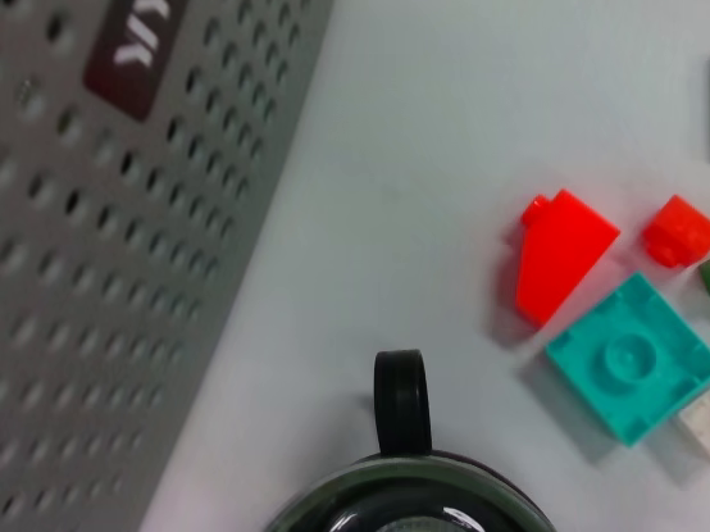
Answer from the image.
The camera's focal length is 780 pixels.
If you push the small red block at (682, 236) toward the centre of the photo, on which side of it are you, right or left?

right

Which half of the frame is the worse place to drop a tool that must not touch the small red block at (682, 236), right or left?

right

